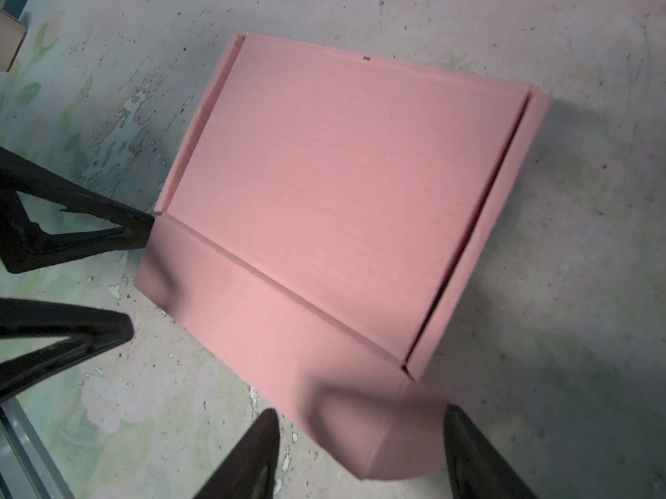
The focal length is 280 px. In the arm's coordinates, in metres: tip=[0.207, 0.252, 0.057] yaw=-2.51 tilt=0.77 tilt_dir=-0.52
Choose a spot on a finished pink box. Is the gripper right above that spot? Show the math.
Finished pink box: at (348, 161)
Where the gripper would land: (358, 418)
Gap right in the image ~ -0.002 m
Gap up in the image ~ 0.091 m
Image right, in the arm's axes = (cos(yaw), sin(yaw)) = (cos(-2.51), sin(-2.51)) = (-0.807, -0.590)
Image up, in the arm's axes = (-sin(yaw), cos(yaw)) = (0.590, -0.807)
Move = gap right * image right + gap up * image up = -0.002 * (-0.807, -0.590) + 0.091 * (0.590, -0.807) = (0.055, -0.072) m
Target = tip + move = (0.207, 0.252) + (0.055, -0.072) = (0.262, 0.180) m
Length of the move = sqrt(0.055**2 + (-0.072)**2) = 0.091 m
Lined up (within 0.02 m)? 0.091 >= 0.02, so no
